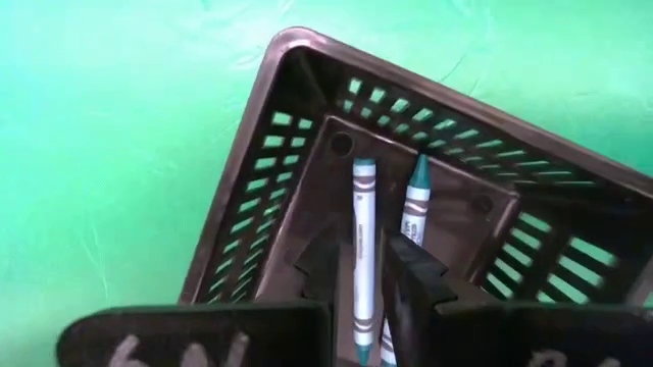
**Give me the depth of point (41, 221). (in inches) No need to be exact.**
About 6 inches.

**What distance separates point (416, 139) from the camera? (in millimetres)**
About 120 millimetres.

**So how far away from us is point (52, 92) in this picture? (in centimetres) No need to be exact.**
About 14 centimetres.

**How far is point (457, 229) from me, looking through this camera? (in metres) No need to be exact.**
About 0.14 metres.

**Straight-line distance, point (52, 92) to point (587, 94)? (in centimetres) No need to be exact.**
About 21 centimetres.

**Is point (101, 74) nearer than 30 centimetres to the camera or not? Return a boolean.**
True

